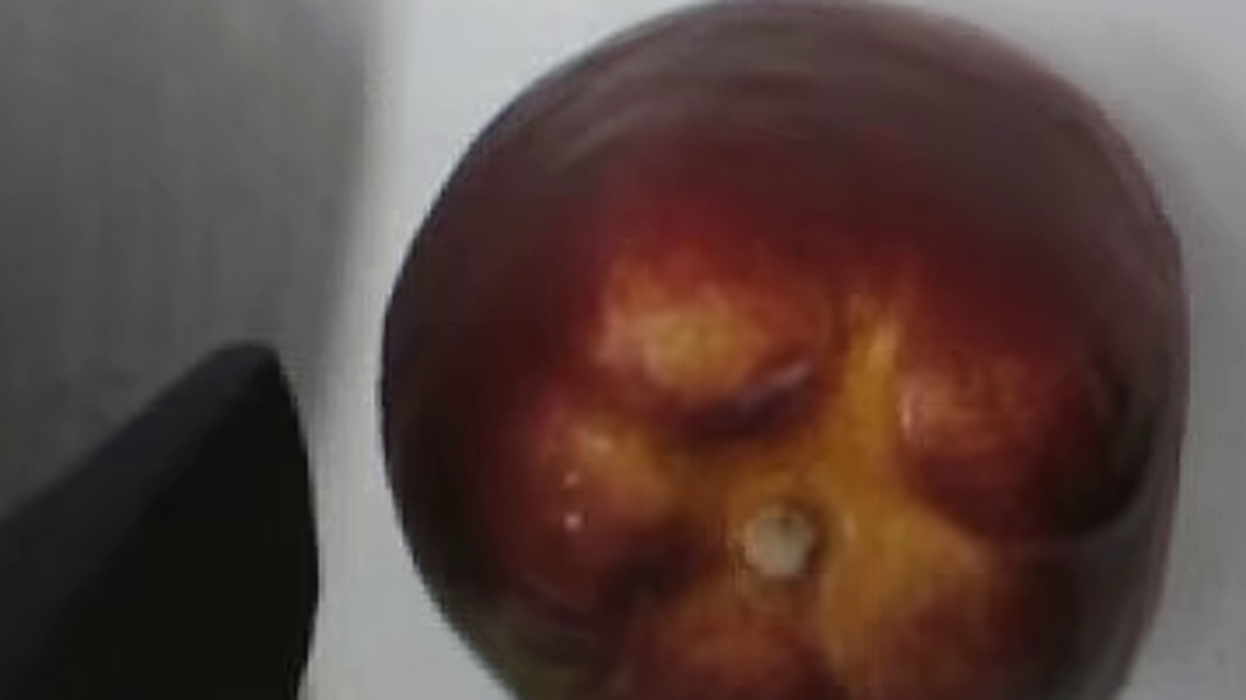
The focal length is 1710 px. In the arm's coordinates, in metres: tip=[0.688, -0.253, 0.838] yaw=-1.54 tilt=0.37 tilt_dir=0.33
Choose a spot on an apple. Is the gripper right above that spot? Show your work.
Apple: pixel (785, 397)
Spot straight below the gripper: (803, 478)
Gap right in the image ≈ 0.000 m
Gap up in the image ≈ 0.009 m
Image right, in the arm's axes = (cos(yaw), sin(yaw)) = (cos(-1.54), sin(-1.54)) = (0.031, -1.000)
Image up, in the arm's axes = (-sin(yaw), cos(yaw)) = (1.000, 0.031)
Move = gap right × image right + gap up × image up = 0.000 × (0.031, -1.000) + 0.009 × (1.000, 0.031) = (0.009, 0.000) m
Target = tip + move = (0.688, -0.253) + (0.009, 0.000) = (0.697, -0.253) m
Distance to move = √(0.009² + 0.000²) = 0.009 m
Lined up (within 0.02 m)? 0.009 < 0.02, so yes
